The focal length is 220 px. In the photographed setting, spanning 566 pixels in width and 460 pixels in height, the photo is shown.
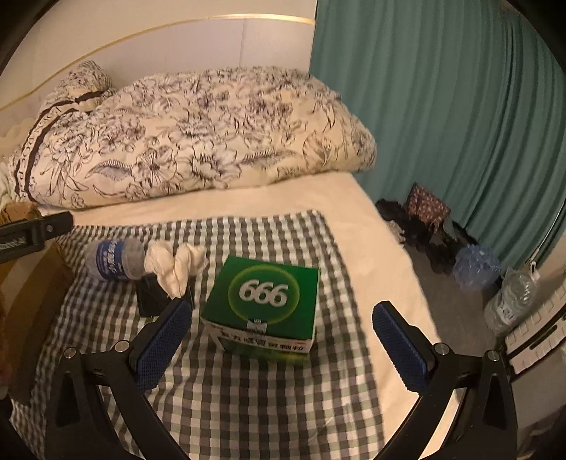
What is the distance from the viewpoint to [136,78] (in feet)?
2.397

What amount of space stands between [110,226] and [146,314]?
0.251 m

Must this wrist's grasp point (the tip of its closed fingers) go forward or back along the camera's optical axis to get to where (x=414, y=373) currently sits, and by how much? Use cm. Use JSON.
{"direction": "back", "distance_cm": 6.8}

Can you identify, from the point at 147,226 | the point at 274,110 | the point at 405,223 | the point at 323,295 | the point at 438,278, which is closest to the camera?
the point at 323,295

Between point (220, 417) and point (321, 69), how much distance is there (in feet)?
4.208

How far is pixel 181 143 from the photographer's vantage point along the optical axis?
15.34 inches

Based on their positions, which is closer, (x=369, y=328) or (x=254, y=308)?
(x=254, y=308)

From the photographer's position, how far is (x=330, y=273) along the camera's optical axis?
286 mm

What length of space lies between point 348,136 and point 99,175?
1.980 ft

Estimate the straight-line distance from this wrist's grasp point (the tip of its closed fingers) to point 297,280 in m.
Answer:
0.064

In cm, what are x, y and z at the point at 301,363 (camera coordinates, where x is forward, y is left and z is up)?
(19.7, -2.0, -12.9)

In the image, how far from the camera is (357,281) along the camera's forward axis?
0.288 m

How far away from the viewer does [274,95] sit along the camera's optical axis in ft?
1.557

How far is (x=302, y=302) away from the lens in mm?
176

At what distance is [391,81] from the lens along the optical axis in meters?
0.883

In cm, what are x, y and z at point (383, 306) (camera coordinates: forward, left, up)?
(9.7, -5.1, -3.4)

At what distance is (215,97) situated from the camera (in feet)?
1.684

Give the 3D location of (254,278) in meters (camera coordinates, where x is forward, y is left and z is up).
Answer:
(0.192, 0.025, -0.036)

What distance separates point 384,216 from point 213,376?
148.7 cm

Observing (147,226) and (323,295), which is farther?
(147,226)

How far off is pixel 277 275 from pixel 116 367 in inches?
6.10

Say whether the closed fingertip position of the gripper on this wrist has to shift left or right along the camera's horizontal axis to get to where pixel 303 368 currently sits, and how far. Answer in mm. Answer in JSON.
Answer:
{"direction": "right", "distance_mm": 21}

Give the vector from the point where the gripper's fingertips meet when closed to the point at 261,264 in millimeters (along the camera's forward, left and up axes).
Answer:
(75, 21, 12)

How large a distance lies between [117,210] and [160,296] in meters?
0.312

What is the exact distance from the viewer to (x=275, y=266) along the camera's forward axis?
0.203 metres

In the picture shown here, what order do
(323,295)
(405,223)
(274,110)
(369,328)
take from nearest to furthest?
(369,328) < (323,295) < (274,110) < (405,223)

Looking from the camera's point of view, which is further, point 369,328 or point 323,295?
point 323,295
